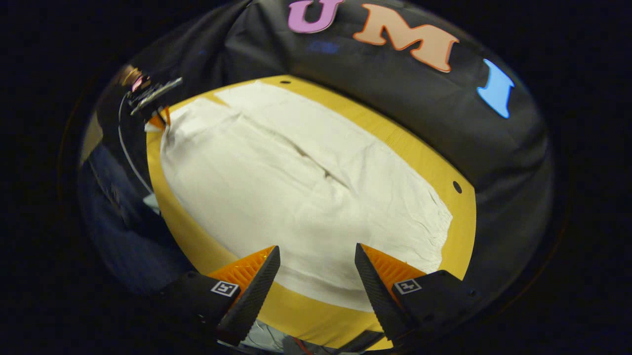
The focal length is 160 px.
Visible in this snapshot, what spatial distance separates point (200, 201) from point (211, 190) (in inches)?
1.17

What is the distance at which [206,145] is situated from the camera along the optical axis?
26.6 centimetres

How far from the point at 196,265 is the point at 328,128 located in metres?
0.436

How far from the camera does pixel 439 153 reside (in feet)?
1.695

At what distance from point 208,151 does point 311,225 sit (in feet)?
0.837

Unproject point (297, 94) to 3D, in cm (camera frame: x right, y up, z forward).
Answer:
(-6.8, 36.4, 50.1)

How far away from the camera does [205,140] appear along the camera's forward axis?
0.270m

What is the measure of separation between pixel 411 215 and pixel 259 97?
0.561 meters

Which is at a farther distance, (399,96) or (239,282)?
(399,96)

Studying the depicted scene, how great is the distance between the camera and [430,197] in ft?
1.057

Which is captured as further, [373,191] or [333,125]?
[333,125]

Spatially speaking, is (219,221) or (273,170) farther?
(273,170)

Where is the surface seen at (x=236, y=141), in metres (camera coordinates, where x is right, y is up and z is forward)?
(-0.165, 0.094, 0.289)

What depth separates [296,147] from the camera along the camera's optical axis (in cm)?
32.0

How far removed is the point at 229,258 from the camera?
171 mm

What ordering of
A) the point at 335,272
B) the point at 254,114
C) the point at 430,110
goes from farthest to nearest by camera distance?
the point at 430,110, the point at 254,114, the point at 335,272

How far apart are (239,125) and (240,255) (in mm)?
306

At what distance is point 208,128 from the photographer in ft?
0.946

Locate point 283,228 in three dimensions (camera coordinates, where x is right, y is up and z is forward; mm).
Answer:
(-49, -78, 218)

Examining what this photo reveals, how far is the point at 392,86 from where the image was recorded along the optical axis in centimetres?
46.7

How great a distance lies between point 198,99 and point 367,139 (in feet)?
1.902

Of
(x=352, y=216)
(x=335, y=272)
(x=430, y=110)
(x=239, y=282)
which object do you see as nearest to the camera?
(x=239, y=282)

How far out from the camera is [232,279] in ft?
0.255
